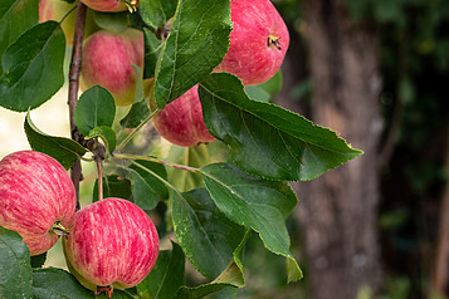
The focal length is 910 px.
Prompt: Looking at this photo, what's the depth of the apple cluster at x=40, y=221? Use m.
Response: approximately 0.550 m

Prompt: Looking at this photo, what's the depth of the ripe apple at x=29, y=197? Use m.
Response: approximately 0.548 m

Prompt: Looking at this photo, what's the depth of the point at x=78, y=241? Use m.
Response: approximately 0.564 m

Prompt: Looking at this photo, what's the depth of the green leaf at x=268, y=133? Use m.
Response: approximately 0.582 m

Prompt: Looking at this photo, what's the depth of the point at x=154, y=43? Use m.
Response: approximately 0.644 m

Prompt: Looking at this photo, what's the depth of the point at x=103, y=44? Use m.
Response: approximately 0.701 m

